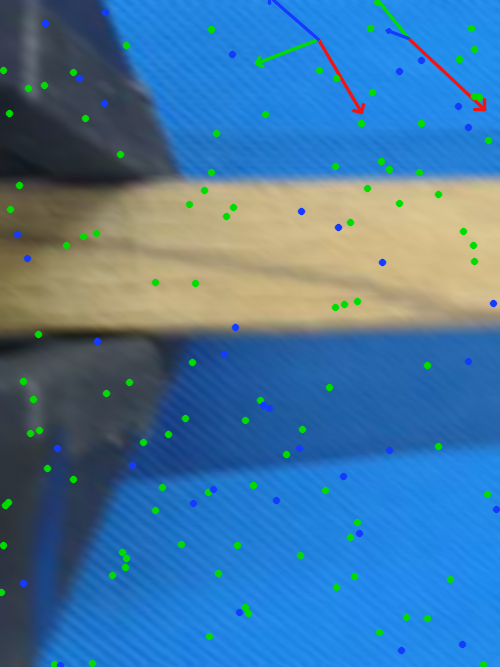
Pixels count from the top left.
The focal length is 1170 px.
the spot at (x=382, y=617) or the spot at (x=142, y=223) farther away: The spot at (x=382, y=617)
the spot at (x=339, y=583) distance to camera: 15.2 centimeters
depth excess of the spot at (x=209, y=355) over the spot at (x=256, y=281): 3.5 centimeters
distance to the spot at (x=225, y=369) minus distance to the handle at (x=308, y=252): 3.1 centimeters
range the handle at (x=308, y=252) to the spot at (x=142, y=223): 1.8 centimeters
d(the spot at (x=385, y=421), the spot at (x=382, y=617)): 2.5 centimeters
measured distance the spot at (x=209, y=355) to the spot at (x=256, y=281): 3.6 centimeters
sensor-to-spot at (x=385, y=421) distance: 15.4 centimeters
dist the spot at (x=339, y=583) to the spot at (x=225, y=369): 3.1 centimeters
